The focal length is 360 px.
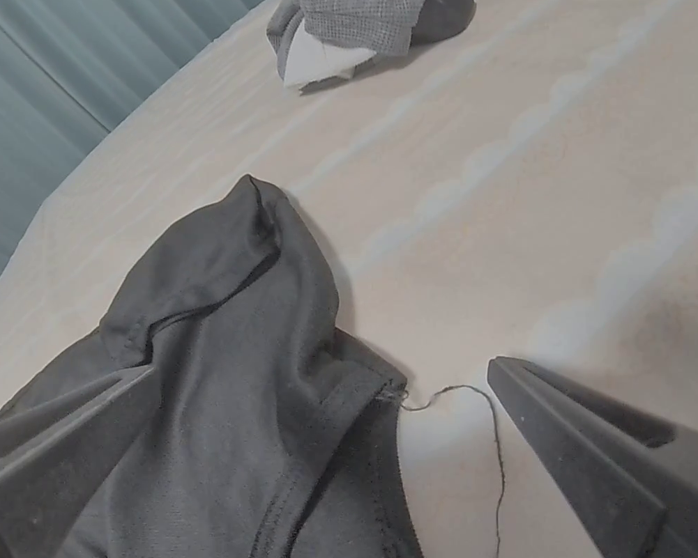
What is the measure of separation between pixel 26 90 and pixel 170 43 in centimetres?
66.8

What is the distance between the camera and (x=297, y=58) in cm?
25.6

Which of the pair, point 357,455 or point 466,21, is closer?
point 357,455

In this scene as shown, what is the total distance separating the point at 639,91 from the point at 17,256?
49.09 inches

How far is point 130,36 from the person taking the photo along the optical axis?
1.016 meters

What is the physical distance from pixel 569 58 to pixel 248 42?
592 mm

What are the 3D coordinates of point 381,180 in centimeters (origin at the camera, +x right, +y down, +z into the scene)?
(1.7, -4.9, 17.9)

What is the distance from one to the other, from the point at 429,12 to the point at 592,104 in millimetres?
137

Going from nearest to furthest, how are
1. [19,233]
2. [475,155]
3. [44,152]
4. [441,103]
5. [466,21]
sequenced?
[475,155] < [441,103] < [466,21] < [44,152] < [19,233]

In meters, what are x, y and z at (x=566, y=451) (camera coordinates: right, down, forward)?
(0.045, 0.038, 0.070)

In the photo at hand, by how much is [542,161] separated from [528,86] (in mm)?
54

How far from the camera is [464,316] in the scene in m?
0.125

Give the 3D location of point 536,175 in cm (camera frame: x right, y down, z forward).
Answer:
(7.6, -3.8, 13.3)

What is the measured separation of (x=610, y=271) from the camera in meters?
0.104

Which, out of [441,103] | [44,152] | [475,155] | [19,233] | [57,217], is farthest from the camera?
[19,233]

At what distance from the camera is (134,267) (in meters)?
0.216

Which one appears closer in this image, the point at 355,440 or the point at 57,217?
the point at 355,440

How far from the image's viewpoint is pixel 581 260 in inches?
4.36

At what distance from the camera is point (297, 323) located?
141 mm

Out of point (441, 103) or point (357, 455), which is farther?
point (441, 103)

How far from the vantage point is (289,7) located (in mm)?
298

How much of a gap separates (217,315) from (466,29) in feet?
0.807

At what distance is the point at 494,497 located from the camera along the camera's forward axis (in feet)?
0.307
